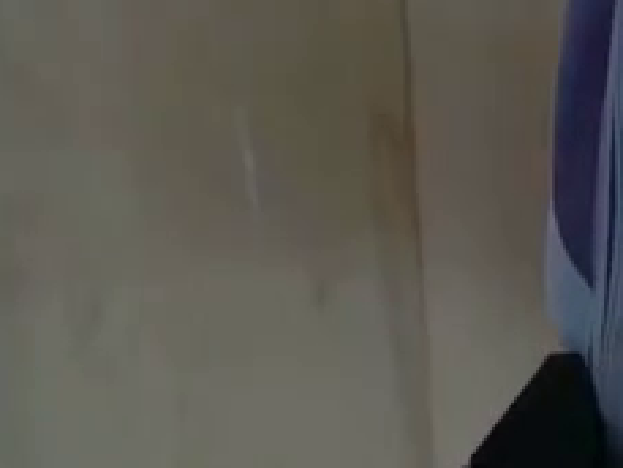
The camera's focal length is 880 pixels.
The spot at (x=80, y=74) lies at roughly 14.0 cm from the camera.
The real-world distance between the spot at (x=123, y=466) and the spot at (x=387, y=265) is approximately 5.6 cm.
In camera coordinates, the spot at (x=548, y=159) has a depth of 14.9 cm.
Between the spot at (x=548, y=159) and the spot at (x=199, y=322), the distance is 6.5 cm.
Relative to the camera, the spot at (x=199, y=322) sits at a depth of 15.2 cm.
